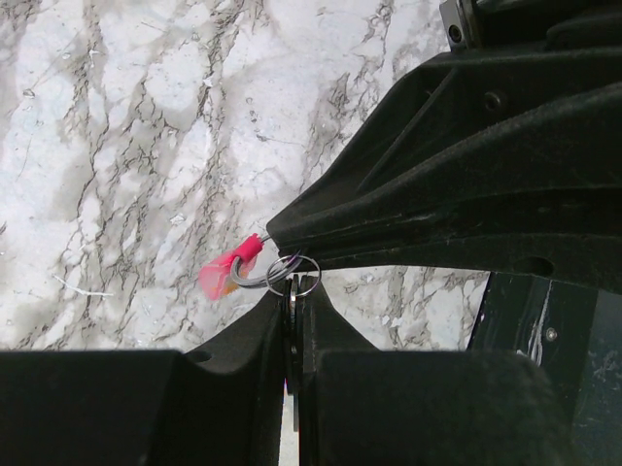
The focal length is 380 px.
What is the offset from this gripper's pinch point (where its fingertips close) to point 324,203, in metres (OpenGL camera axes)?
(0.010, 0.030, 0.022)

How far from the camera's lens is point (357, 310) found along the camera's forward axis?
12.69 inches

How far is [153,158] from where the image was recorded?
0.30 m

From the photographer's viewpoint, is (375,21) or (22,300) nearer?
(22,300)

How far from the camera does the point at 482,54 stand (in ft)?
0.36

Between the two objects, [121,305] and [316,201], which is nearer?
[316,201]

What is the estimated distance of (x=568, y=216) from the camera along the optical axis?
0.287 feet

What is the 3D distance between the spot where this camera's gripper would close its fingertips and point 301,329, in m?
0.06

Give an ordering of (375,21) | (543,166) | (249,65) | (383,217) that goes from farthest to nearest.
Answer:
1. (375,21)
2. (249,65)
3. (383,217)
4. (543,166)

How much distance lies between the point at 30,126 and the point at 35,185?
46 mm

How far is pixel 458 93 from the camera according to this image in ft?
0.38

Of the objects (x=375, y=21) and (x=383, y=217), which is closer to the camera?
(x=383, y=217)

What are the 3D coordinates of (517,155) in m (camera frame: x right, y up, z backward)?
(0.043, 0.018, -0.081)

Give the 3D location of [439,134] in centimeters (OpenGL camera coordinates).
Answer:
(3.9, 3.2, -11.9)

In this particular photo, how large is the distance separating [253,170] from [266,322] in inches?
9.52

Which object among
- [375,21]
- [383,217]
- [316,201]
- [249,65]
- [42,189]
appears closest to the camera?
[383,217]

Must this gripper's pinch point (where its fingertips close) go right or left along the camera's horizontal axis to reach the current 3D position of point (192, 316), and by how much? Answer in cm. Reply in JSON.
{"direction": "left", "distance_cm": 8.5}

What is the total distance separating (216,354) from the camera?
7.3cm

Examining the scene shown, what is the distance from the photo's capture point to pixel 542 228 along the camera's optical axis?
9.1 centimetres

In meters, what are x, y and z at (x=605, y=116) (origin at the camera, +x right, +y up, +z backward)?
(0.051, 0.022, -0.066)

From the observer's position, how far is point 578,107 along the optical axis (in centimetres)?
6.9

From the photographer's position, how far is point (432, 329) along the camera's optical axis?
1.107 feet

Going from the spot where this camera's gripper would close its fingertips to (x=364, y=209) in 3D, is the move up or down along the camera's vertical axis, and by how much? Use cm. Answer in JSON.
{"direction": "up", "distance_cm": 2.7}

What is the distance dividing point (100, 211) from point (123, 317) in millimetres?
82

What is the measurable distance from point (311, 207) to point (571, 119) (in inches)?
3.05

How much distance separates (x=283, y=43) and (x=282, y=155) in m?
0.11
